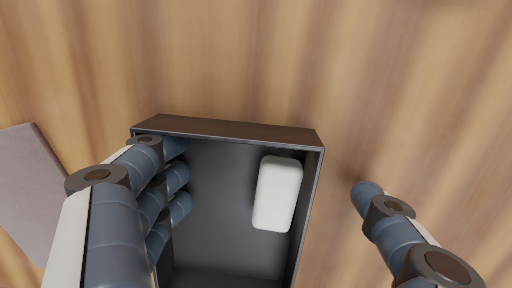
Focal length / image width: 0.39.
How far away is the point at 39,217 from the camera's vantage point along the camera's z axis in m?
0.172

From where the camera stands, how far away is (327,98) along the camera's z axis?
0.122 m

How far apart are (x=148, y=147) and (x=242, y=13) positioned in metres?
0.083

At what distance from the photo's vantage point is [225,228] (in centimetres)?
16.1

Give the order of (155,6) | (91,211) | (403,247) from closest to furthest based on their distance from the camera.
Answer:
(91,211) < (403,247) < (155,6)

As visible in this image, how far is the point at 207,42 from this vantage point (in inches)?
4.56

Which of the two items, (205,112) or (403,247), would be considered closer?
(403,247)

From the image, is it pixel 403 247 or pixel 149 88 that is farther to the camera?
pixel 149 88

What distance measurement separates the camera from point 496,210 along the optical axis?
14.2 centimetres

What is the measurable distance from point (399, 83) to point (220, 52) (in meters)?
0.102

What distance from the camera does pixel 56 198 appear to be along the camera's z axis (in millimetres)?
163

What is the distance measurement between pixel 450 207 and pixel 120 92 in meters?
0.232

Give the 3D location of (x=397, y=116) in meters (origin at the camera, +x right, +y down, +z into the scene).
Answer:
(0.084, -0.016, 0.123)

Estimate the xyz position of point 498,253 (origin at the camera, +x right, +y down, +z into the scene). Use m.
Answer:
(0.181, 0.082, 0.156)

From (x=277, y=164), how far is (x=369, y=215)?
0.177 feet

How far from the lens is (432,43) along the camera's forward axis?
4.25 inches

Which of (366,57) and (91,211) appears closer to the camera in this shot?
(91,211)

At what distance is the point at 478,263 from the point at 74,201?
0.840ft

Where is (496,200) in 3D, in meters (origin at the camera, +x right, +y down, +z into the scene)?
(0.160, 0.038, 0.139)

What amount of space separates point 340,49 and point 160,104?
110 mm

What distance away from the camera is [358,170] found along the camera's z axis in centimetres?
13.8

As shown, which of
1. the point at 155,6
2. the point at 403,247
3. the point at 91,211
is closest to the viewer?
the point at 91,211

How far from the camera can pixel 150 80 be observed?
4.97 inches
